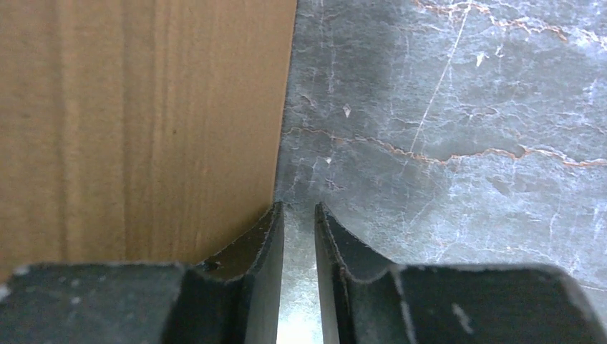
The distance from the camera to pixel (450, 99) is 5 in.
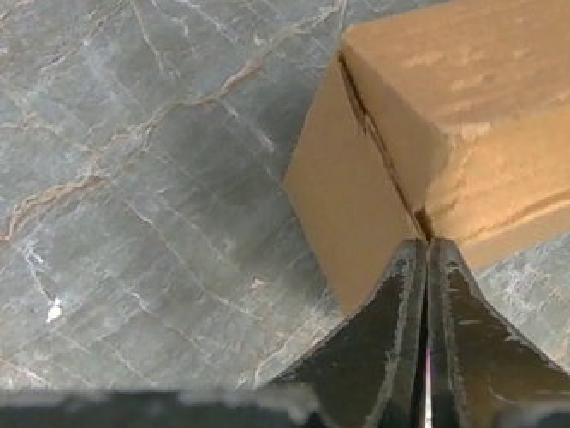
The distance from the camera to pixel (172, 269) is 10 in.
